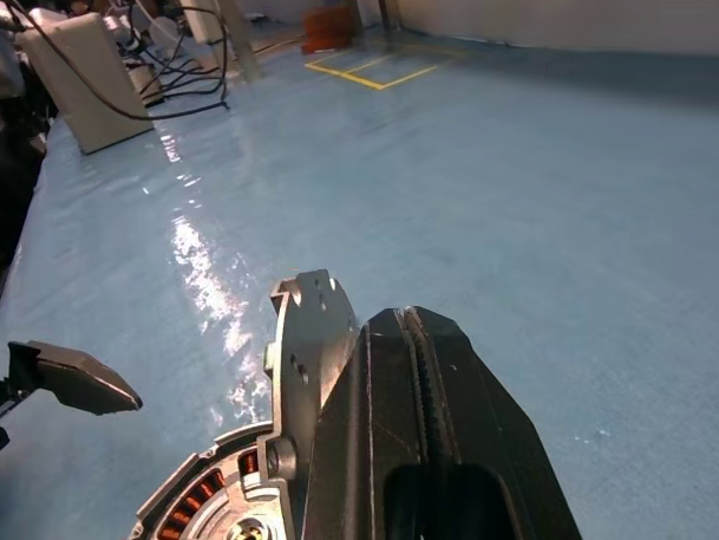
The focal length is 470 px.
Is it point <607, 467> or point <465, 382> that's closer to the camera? Point <465, 382>.
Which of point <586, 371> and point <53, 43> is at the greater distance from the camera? Point <53, 43>.
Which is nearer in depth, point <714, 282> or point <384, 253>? Point <714, 282>.
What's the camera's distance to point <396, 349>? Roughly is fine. 8 centimetres.
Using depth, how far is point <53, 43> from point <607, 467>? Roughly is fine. 73 centimetres.
